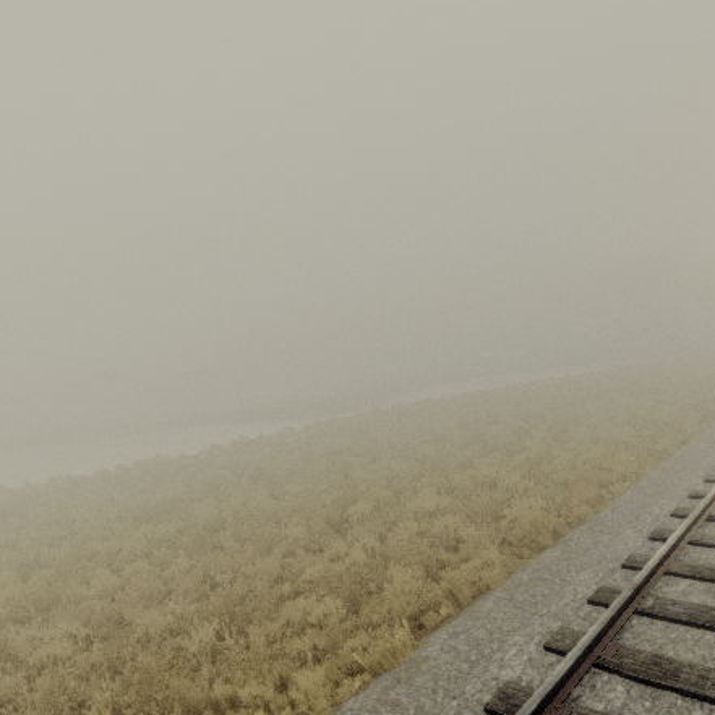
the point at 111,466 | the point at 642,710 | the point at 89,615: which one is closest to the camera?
the point at 642,710

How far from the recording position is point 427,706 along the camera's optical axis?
4742 millimetres

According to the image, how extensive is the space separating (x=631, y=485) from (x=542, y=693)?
324 inches

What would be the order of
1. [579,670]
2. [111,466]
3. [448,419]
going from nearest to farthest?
[579,670]
[448,419]
[111,466]

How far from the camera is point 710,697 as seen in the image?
383 cm

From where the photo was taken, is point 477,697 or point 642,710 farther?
point 477,697

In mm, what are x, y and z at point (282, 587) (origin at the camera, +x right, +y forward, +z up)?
(-1186, 8596, -3863)

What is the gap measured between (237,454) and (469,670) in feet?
66.8

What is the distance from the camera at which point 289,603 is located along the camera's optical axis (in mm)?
7931

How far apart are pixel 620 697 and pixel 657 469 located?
28.2 feet

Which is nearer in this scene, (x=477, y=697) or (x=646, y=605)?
(x=477, y=697)

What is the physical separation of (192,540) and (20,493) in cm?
1540

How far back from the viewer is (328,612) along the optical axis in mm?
7295

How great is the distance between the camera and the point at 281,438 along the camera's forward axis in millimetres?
29825

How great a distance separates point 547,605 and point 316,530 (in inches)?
249

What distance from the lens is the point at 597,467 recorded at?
1309 centimetres

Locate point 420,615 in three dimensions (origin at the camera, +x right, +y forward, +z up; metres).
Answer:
(0.97, 7.46, -3.87)

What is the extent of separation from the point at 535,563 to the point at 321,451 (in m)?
15.1

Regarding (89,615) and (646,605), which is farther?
(89,615)

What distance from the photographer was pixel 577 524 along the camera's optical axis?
30.2ft

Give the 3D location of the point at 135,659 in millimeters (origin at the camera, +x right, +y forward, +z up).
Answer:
(-2963, 7235, -4140)
